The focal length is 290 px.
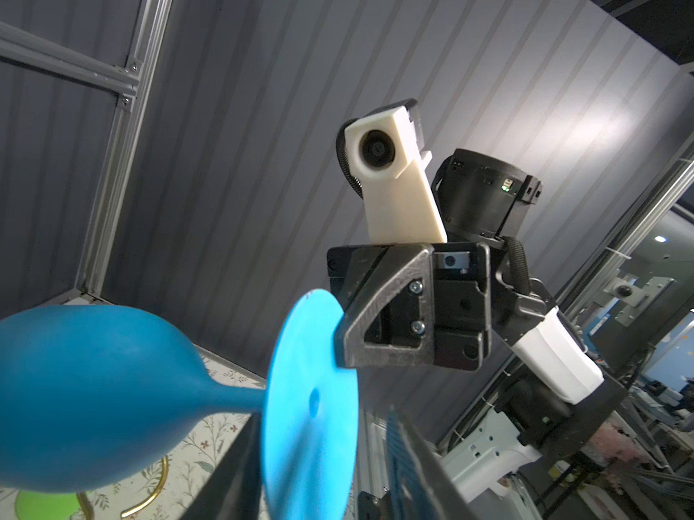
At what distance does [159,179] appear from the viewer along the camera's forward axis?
0.612 m

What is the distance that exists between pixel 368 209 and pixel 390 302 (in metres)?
0.054

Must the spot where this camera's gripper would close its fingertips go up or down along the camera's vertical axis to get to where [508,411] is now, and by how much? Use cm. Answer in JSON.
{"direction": "down", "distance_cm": 15.3}

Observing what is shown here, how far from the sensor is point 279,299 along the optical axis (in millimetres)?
700

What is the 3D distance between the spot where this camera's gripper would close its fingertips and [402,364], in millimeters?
67

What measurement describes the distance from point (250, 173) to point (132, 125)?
255 millimetres

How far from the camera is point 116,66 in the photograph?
0.501 meters

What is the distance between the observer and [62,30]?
0.392m

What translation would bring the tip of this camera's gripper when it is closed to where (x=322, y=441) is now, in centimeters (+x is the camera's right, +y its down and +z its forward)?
(-0.1, 0.6, 0.2)

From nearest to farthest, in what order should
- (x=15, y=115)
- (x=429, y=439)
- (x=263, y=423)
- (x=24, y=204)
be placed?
(x=263, y=423), (x=15, y=115), (x=24, y=204), (x=429, y=439)

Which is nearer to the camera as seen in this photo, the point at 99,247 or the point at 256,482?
the point at 256,482

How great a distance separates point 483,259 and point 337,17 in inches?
22.22

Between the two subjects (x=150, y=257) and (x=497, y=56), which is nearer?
(x=497, y=56)

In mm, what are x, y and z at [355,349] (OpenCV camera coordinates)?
(3, 35, 122)

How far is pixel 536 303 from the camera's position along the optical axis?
0.269 m

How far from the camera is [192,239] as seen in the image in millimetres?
652

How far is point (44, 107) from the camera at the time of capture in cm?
41.2

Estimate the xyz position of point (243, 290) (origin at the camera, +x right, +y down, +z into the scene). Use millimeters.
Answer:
(-252, 69, 691)

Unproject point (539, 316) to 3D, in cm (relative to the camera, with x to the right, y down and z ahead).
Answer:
(16.7, 4.6, 26.8)

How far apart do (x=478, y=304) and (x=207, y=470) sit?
21.00 inches

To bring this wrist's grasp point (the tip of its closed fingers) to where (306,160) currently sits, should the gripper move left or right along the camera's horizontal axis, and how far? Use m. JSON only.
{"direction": "left", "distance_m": 0.079}

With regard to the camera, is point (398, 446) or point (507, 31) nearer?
point (398, 446)

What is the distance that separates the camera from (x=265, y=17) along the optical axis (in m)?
0.532

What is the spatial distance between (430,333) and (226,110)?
1.960 ft

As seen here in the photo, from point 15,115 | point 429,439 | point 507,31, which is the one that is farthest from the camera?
point 429,439

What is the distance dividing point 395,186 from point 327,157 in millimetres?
470

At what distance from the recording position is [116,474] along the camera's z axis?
93 mm
